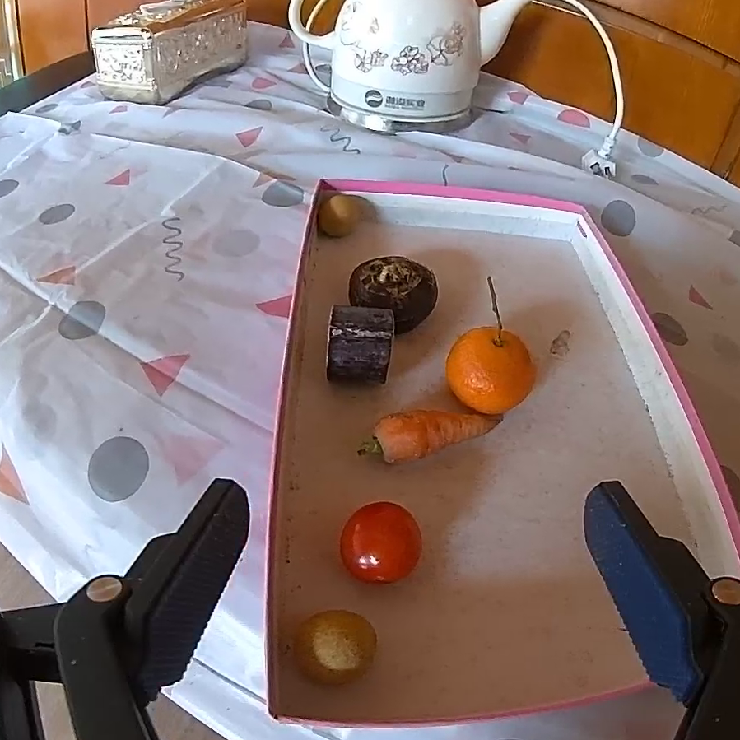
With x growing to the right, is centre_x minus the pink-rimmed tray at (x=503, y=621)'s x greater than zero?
No

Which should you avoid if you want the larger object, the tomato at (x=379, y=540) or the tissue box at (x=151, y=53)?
The tomato

